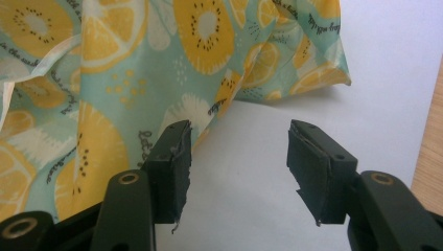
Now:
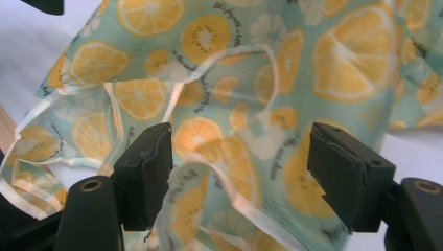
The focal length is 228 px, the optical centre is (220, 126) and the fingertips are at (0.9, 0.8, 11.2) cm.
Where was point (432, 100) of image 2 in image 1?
[304, 64]
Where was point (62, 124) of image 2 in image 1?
out of view
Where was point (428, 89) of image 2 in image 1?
[302, 52]
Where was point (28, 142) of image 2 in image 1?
out of view
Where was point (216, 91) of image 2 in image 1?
[74, 86]
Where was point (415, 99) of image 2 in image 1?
[291, 65]
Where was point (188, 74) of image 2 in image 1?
[29, 71]
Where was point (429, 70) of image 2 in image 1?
[299, 32]
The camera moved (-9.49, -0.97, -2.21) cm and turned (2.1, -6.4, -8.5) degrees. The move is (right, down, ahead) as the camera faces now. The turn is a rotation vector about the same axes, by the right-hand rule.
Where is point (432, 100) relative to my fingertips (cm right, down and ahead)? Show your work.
Match in image 1: (304, 64)
Lens distortion: small
Corrected for the turn = (304, 64) rotated by (-2.1, 6.4, 8.5) degrees = (342, 85)
Disparity in x = 342 − 432 = -90 px
Pixels from centre = 342 − 220 = 122 px
Depth = (focal length × move right − pixels from centre × move ahead) / disparity = (228 × (-9.49) − 122 × (-2.21)) / (-90) = (-2163.72 − (-269.62)) / (-90) = -1894.1 / (-90) = 21.0 cm
Right of the camera ≈ 19.7 cm
Down from the camera ≈ -2.3 cm
Offset = (right, down, depth) − fingertips = (19.7, -2.3, 21.0) − (0.9, 0.8, 11.2) = (18.8, -3.1, 9.8) cm
Between the fingers? no
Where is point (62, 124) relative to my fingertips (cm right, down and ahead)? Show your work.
Match in image 1: out of view, so can't triangulate
Depth by eye ≈ 22.4 cm
Right of the camera ≈ -15.8 cm
Down from the camera ≈ -0.1 cm
Offset = (right, down, depth) − fingertips = (-15.8, -0.1, 22.4) − (0.9, 0.8, 11.2) = (-16.7, -0.9, 11.2) cm
Between the fingers? no
